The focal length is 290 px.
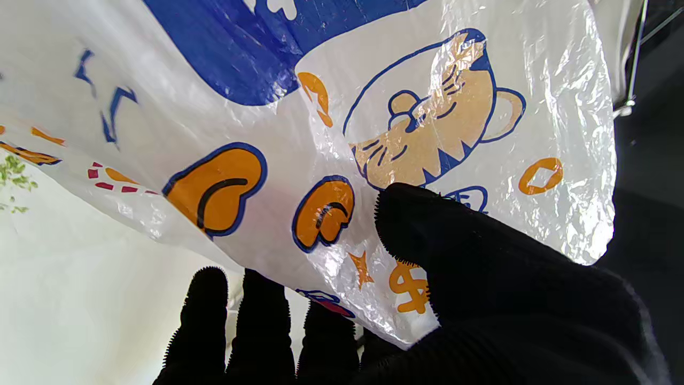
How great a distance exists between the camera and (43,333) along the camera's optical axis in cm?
37.9

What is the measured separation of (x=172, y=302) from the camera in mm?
436

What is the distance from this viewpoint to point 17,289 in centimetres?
34.8

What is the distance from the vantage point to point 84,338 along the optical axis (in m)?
0.40

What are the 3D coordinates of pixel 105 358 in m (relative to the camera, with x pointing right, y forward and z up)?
(-0.338, 0.429, -0.245)

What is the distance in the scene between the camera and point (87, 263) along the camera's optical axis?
0.37 m

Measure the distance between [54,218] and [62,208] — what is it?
0.01 metres

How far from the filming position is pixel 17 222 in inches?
12.71

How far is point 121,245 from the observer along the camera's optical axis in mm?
374

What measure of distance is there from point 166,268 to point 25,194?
17.5 centimetres

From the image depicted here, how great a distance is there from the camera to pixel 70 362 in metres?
0.41

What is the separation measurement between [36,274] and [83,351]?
0.461ft

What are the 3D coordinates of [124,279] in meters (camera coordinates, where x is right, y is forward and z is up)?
(-0.280, 0.391, -0.115)

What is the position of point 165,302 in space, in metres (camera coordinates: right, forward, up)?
(-0.246, 0.431, -0.160)

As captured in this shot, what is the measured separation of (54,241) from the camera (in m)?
0.34
